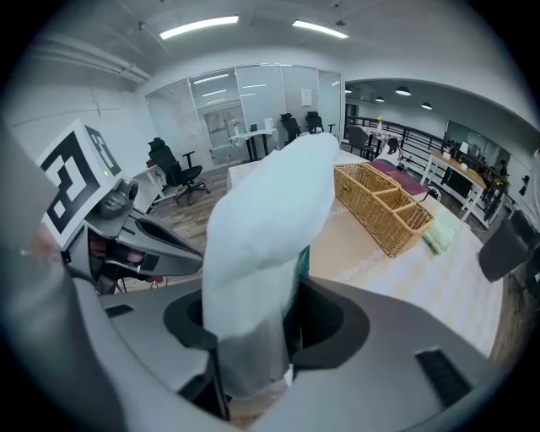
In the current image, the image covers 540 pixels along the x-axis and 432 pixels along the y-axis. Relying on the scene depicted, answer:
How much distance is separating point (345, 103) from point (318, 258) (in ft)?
16.998

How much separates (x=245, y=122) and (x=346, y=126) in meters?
3.469

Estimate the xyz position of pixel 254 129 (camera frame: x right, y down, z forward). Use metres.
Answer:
(-0.322, -1.959, 2.673)

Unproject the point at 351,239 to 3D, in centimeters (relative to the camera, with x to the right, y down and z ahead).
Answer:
(20.2, 6.4, 27.4)

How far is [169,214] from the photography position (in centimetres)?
183.4

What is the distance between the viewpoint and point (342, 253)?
25.1 cm

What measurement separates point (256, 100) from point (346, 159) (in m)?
3.101

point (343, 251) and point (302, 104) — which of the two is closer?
point (343, 251)

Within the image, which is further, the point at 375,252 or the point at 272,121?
the point at 272,121

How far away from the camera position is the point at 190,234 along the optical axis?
56.06 inches

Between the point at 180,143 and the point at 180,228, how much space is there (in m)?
2.385

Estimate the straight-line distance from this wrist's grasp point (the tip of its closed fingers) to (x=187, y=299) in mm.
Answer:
64

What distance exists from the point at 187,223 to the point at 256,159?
76.75 inches

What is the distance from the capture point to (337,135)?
3.660 meters

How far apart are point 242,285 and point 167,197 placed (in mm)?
3033

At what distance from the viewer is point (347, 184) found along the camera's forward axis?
1.094ft

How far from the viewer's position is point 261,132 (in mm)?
2348

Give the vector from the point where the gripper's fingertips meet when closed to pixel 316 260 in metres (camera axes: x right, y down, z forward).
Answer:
(0.110, 0.047, 0.144)

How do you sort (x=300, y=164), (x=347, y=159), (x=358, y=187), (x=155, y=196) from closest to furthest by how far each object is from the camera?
1. (x=300, y=164)
2. (x=358, y=187)
3. (x=347, y=159)
4. (x=155, y=196)

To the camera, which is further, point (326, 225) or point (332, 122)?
point (332, 122)

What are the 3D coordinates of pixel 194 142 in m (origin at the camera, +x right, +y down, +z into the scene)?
(-1.829, -1.762, 2.676)

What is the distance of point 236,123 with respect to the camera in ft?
7.607

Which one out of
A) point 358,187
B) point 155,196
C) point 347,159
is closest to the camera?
point 358,187

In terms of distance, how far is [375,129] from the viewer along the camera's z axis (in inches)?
79.16

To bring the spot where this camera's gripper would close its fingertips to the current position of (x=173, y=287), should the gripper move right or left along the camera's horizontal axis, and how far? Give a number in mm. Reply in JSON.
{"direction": "left", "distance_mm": 53}

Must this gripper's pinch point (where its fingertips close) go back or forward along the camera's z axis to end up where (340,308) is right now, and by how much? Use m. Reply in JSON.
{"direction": "back", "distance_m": 0.055}

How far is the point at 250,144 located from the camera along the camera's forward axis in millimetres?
2791
